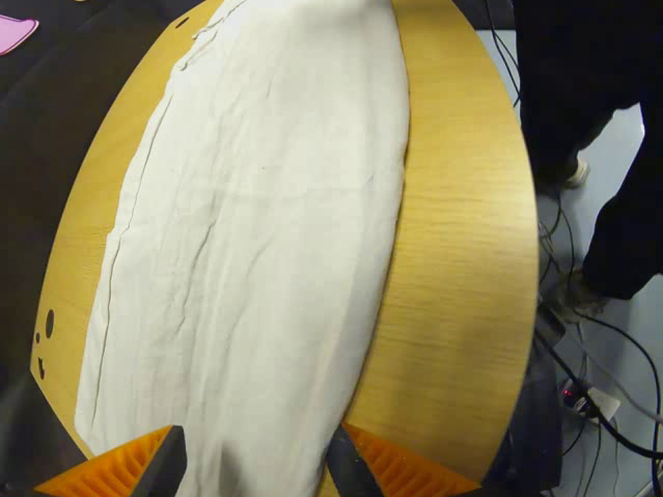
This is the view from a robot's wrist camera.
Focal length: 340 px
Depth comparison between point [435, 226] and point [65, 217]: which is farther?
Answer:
Point [65, 217], I'd say.
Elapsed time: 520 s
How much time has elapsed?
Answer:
520 seconds
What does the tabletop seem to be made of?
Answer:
It seems to be made of light wood or a wood-look laminate.
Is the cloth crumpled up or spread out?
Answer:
It is spread out, with some wrinkles.
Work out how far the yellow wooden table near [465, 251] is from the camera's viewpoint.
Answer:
I'd estimate 146 mm.
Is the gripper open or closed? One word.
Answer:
Open
